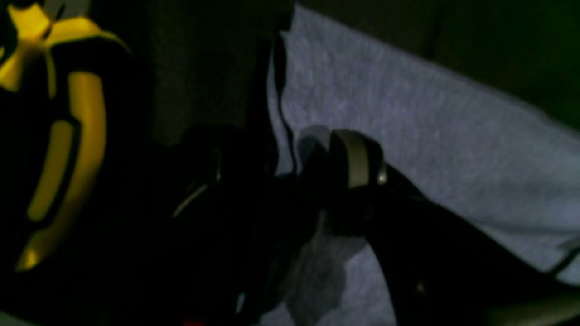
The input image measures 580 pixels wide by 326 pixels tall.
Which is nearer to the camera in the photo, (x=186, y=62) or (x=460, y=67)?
(x=186, y=62)

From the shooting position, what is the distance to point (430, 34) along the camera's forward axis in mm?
129

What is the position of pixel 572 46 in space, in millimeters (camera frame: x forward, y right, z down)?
(153, 178, -77)

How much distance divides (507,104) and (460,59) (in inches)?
1.52

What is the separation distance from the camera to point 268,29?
0.106 metres

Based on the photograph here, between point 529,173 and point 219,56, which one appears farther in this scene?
point 529,173

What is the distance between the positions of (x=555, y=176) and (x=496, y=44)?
3.45 inches

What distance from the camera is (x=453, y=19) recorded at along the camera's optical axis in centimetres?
13.2

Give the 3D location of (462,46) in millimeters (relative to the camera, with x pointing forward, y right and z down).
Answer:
(135, 93, -66)

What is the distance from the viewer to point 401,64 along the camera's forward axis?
0.396 ft

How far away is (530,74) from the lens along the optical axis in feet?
0.485

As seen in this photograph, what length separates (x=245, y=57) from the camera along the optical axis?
10.4cm

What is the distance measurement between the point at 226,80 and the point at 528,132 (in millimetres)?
172

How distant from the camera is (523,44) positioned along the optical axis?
145 millimetres

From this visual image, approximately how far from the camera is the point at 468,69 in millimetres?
137

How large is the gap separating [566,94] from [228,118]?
0.209 meters

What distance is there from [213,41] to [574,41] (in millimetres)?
222

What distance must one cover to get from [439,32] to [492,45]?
0.038 metres

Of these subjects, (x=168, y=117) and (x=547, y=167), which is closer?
(x=168, y=117)

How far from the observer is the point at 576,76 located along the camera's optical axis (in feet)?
0.505

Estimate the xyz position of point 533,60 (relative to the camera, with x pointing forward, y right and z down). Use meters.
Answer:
(0.148, 0.146, -0.064)
